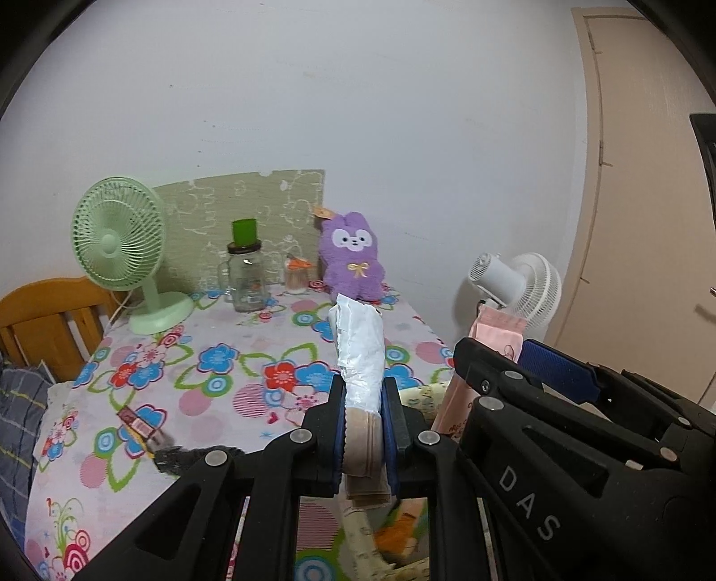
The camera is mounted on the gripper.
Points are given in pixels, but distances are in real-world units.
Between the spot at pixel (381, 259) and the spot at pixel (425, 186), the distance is 23.7 centimeters.
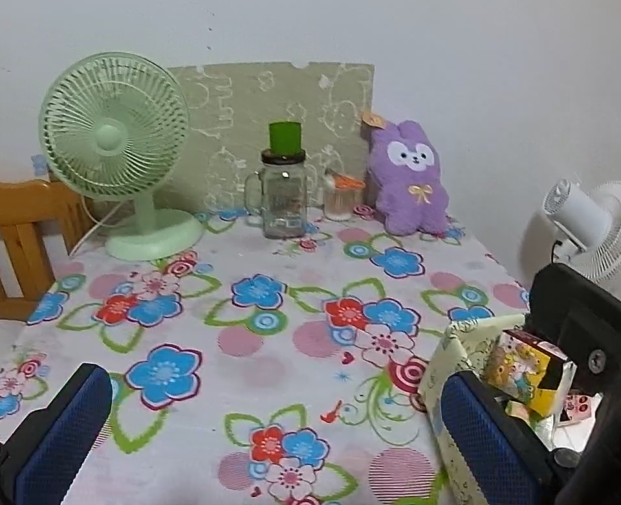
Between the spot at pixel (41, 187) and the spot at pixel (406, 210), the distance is 68.4 centimeters.
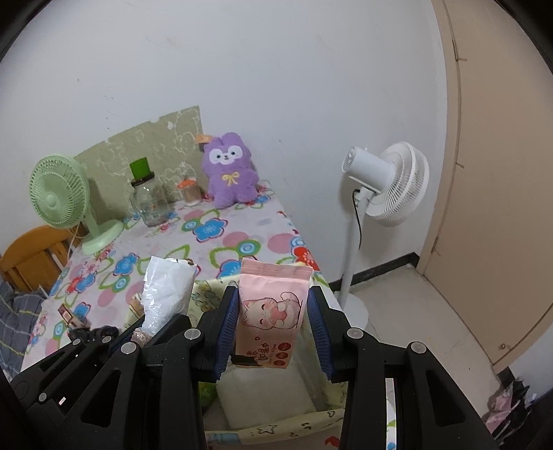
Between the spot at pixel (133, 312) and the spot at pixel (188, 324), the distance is 10.9 centimeters.
